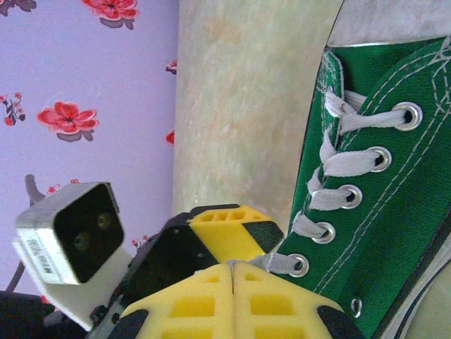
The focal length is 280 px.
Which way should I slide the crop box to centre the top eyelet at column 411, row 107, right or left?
right
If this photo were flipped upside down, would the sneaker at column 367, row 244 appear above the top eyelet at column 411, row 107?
yes
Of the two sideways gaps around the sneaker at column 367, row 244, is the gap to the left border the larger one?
yes
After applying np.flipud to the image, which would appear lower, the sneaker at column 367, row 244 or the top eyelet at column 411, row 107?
the top eyelet
